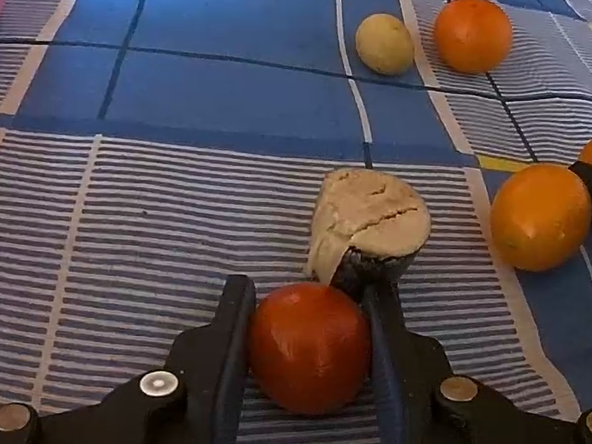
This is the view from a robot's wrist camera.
In a depth map coloured red for near and blue for far, would the small yellow fruit near <382, 40> be redder than the red tomato near <308, 333>? -> no
When rendering a z-buffer whose values increase with distance from the camera, which has the smaller value, the small yellow fruit near <382, 40> or the red tomato near <308, 333>? -> the red tomato
